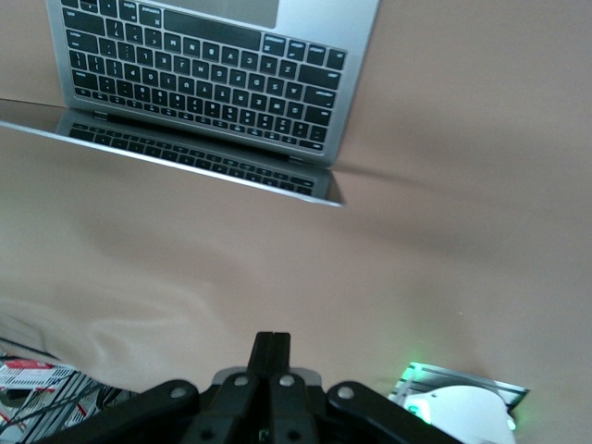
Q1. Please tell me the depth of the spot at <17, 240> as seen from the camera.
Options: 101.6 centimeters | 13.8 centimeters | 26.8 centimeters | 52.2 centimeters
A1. 52.2 centimeters

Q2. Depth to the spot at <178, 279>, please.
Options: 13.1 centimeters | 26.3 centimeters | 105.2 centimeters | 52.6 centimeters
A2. 52.6 centimeters

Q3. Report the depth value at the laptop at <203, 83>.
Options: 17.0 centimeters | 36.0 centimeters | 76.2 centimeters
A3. 36.0 centimeters

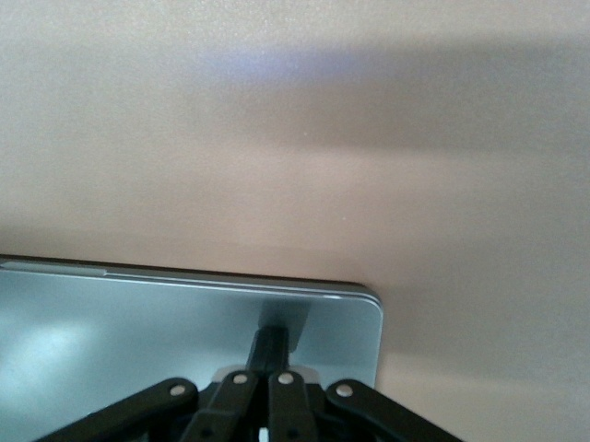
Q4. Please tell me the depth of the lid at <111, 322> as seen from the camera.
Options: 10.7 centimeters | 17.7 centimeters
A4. 17.7 centimeters

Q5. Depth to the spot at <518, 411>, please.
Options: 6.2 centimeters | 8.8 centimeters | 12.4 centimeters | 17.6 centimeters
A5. 17.6 centimeters

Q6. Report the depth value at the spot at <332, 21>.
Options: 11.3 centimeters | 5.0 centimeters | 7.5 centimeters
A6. 11.3 centimeters

